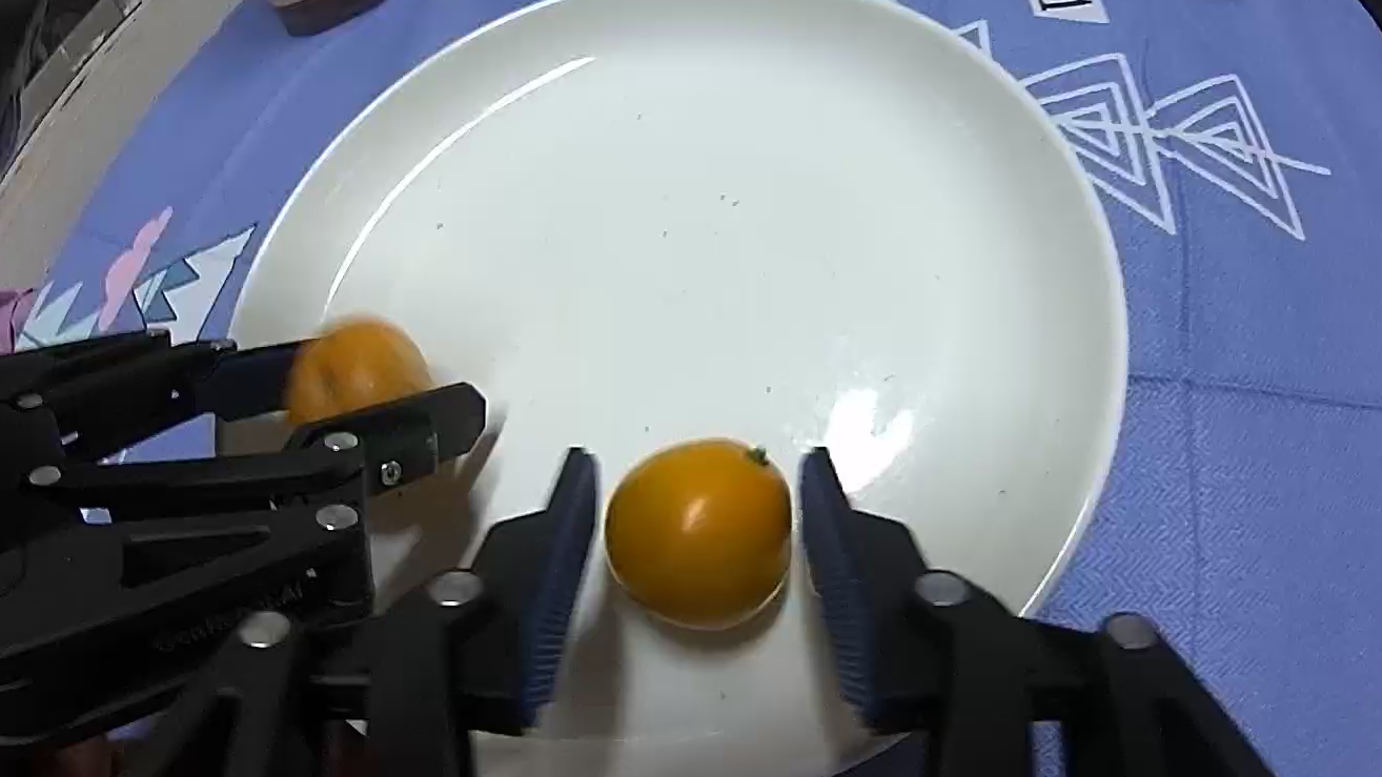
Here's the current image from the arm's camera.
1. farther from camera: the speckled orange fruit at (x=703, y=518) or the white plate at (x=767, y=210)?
The white plate sits farther back.
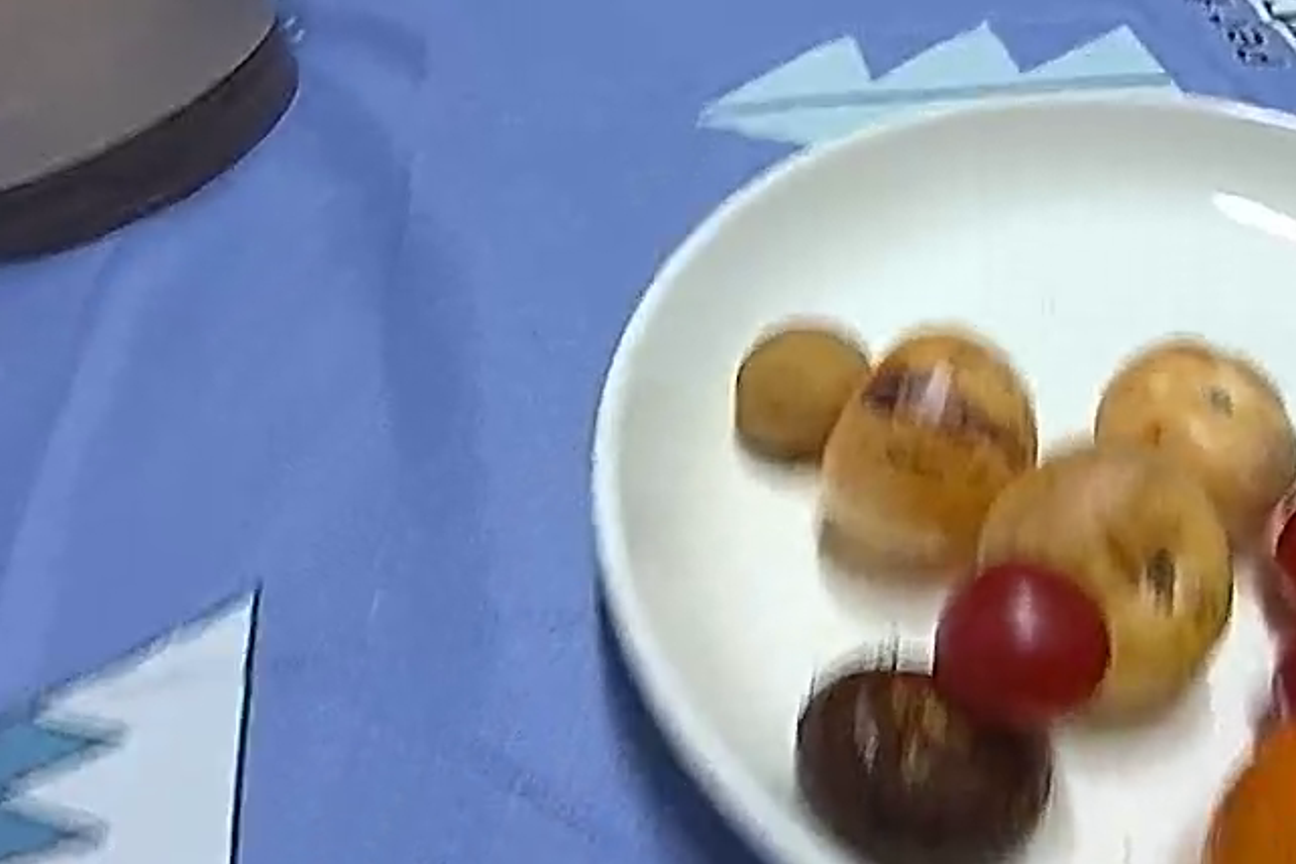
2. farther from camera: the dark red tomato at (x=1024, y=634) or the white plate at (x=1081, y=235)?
The white plate sits farther back.
